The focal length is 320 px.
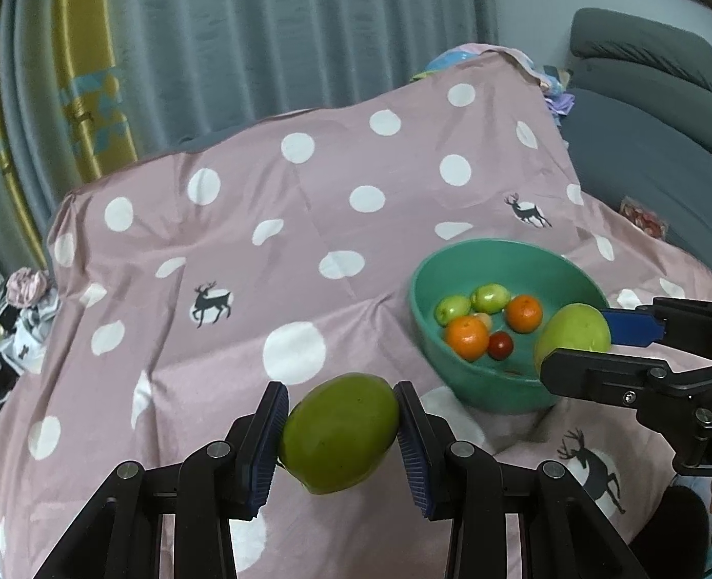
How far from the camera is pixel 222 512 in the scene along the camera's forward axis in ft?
0.187

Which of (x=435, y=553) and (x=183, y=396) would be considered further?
(x=183, y=396)

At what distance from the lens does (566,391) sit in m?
0.097

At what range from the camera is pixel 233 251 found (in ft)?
1.750

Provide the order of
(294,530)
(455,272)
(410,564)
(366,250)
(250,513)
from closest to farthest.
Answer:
(250,513), (410,564), (294,530), (455,272), (366,250)

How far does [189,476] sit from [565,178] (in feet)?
2.631

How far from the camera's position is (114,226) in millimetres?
487

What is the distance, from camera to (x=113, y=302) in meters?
0.434

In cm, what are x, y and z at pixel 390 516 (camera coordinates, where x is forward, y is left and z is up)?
(18.9, -2.8, -16.7)

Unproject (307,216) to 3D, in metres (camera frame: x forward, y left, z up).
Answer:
(0.567, 0.089, 0.134)

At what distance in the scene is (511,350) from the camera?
0.949 ft

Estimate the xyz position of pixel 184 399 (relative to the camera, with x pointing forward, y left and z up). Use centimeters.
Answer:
(28.1, 17.8, -11.3)

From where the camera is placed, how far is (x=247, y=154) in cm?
56.1

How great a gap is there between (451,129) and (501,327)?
0.481 meters

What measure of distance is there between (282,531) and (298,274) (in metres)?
0.340

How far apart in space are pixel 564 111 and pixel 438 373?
2.801ft

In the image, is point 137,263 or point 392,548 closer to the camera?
point 392,548

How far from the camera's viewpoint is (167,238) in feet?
1.766

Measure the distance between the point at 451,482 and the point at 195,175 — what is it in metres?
0.630

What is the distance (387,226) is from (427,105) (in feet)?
1.108

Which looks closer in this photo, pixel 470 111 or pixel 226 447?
pixel 226 447

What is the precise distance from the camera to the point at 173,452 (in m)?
0.233

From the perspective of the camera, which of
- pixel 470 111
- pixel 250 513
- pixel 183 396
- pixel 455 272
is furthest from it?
pixel 470 111
